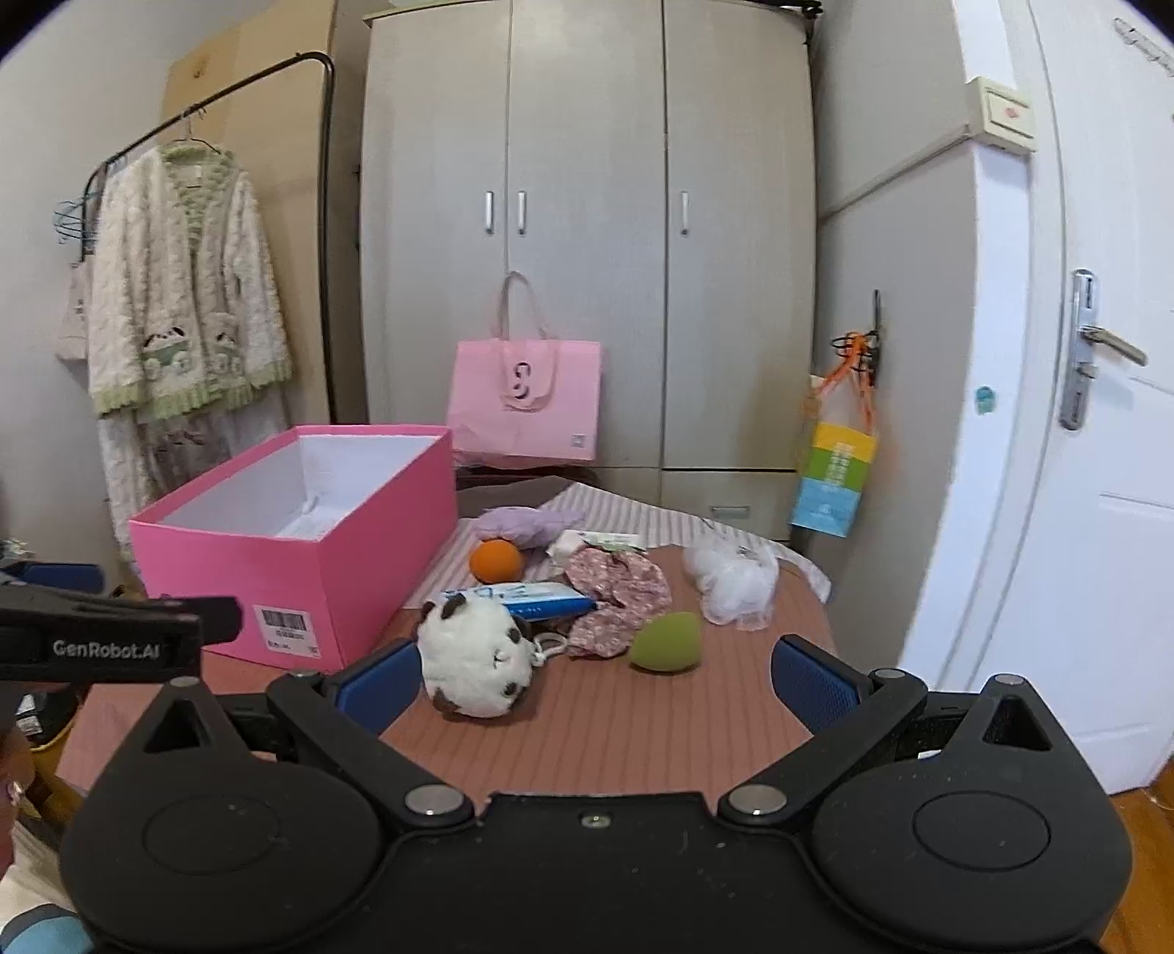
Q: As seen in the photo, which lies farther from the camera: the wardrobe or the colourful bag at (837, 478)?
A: wardrobe
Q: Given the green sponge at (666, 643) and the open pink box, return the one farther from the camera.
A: green sponge
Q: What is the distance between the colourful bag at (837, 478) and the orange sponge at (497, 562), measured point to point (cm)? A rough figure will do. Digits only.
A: 61
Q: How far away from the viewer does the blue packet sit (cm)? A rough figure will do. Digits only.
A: 40
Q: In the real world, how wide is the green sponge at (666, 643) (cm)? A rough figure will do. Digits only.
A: 5
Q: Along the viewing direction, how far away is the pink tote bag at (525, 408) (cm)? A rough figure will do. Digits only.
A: 110
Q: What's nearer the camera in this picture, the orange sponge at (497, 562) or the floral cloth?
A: floral cloth
